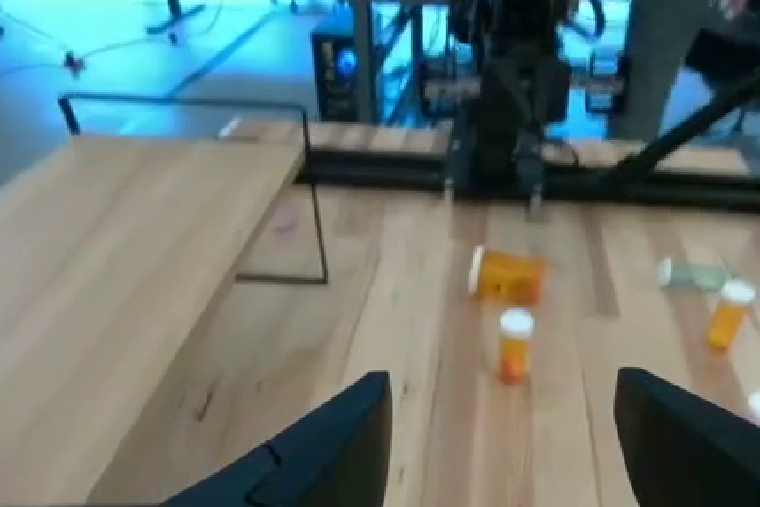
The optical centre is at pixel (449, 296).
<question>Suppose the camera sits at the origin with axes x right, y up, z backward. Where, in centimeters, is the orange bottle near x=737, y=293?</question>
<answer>(24.6, 0.2, -48.9)</answer>
